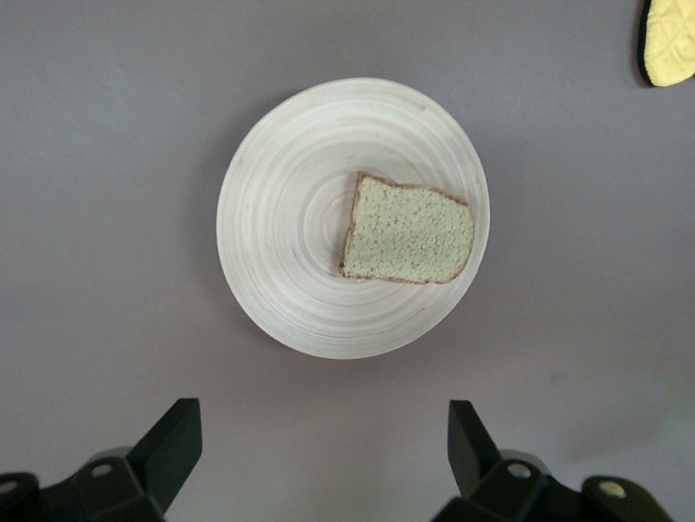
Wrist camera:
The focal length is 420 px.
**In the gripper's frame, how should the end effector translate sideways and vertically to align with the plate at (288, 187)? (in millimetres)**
Left by 56 mm, then up by 119 mm

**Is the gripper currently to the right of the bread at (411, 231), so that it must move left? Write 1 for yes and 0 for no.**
0

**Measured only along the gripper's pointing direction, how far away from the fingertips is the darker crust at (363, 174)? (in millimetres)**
About 298 mm

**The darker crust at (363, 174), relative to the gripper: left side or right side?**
Right

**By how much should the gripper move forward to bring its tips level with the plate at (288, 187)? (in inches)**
About 11.3 in

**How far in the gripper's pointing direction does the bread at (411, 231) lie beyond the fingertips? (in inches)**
About 12.4 in

